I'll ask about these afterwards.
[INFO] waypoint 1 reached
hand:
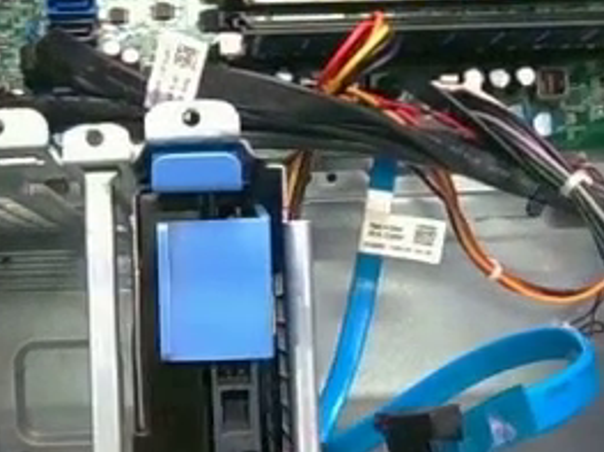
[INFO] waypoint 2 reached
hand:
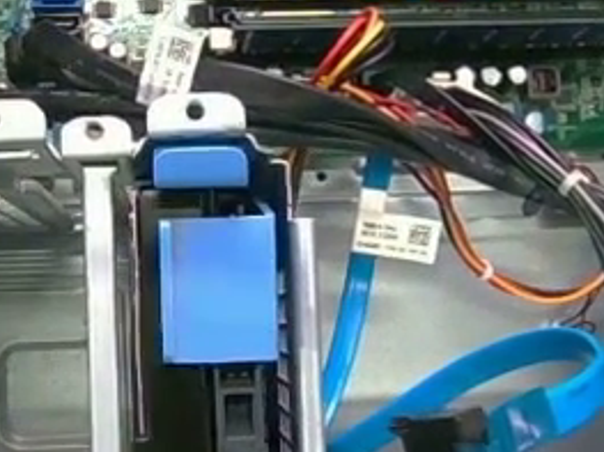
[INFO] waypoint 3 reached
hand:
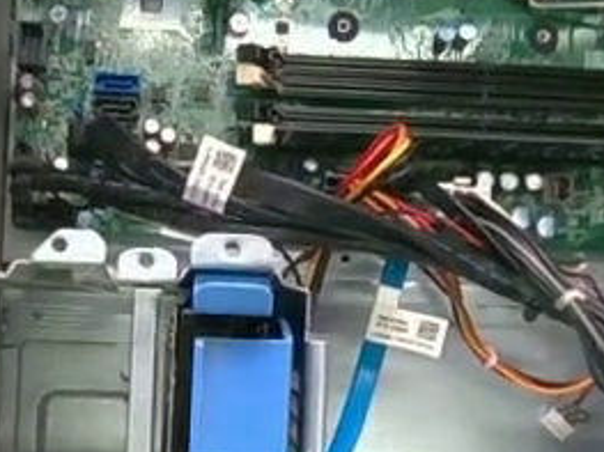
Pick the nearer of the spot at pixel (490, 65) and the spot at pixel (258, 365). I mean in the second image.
spot at pixel (258, 365)
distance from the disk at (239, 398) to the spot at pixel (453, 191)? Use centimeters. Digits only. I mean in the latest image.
15.0
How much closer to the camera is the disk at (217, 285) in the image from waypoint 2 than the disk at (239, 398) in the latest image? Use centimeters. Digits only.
2.8
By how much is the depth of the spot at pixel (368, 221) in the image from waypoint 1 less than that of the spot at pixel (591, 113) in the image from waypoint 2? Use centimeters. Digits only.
5.2
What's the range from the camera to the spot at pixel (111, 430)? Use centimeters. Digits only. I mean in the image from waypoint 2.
15.9
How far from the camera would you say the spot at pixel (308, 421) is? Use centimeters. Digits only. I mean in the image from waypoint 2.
17.1
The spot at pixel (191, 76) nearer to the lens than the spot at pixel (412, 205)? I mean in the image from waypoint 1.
Yep
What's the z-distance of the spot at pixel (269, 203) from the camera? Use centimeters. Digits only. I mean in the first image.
17.9
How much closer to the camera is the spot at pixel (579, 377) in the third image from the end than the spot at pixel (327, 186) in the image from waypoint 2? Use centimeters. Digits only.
13.4
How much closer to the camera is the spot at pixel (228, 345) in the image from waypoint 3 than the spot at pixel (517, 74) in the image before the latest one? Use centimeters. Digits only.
12.0
